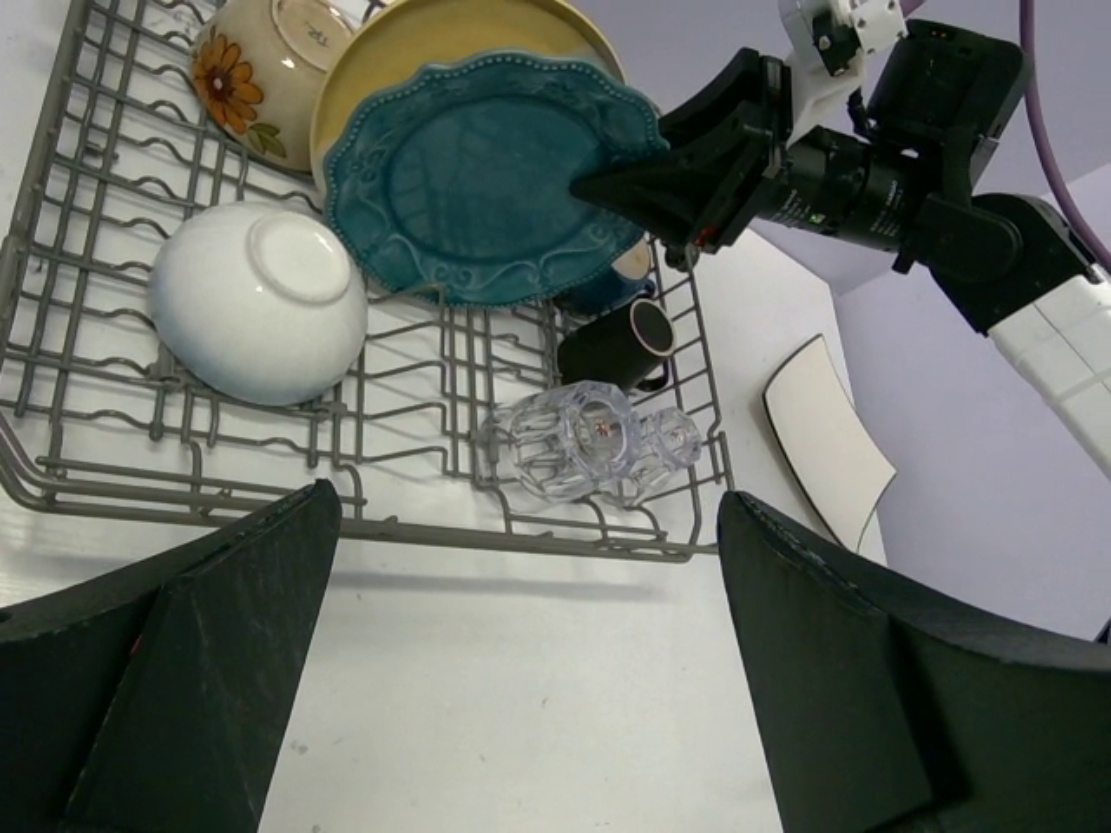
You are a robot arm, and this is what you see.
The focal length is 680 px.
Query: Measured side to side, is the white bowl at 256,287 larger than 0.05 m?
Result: yes
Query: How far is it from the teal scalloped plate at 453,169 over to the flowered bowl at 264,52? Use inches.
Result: 5.3
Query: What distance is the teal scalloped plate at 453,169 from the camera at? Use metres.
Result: 0.397
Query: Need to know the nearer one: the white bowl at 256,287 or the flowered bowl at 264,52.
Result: white bowl
